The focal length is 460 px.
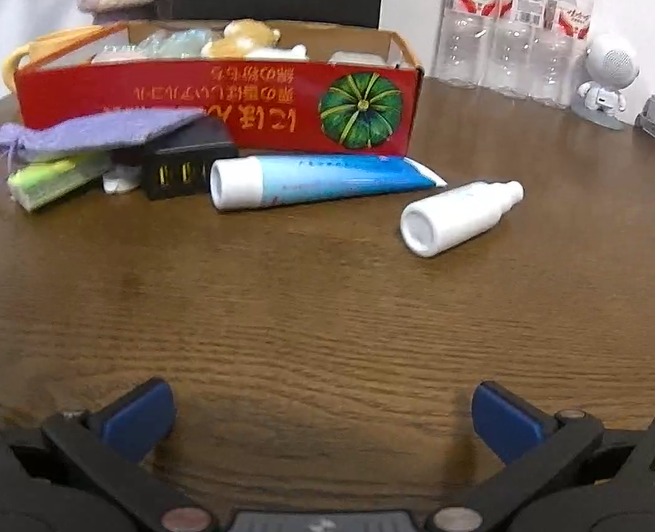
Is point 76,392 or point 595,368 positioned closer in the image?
point 76,392

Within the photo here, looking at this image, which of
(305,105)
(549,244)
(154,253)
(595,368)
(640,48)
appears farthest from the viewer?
(640,48)

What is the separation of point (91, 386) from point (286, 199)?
0.500ft

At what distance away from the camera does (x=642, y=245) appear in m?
0.277

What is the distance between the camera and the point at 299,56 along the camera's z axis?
16.68 inches

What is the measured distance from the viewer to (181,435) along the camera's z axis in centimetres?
14.4

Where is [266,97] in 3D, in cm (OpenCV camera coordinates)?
(-4.3, -11.9, 31.1)

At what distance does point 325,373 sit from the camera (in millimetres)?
172

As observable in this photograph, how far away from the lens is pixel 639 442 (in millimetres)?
69

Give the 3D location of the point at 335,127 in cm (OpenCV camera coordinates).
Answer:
(0.6, -10.0, 32.4)

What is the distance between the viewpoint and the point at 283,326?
0.190m

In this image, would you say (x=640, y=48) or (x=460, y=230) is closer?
(x=460, y=230)

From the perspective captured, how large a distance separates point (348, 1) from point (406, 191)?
30.1 cm

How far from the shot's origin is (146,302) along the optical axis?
0.195 meters

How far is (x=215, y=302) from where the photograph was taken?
199 millimetres

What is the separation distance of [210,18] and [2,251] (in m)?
0.399

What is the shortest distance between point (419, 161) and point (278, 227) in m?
0.145

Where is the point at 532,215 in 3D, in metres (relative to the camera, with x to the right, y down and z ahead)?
(0.138, -0.034, 0.290)

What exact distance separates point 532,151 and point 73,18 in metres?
0.706

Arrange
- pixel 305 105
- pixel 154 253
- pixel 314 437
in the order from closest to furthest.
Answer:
pixel 314 437 < pixel 154 253 < pixel 305 105

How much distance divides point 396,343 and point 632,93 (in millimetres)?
666

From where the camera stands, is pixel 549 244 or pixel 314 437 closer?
pixel 314 437

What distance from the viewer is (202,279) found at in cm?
21.0
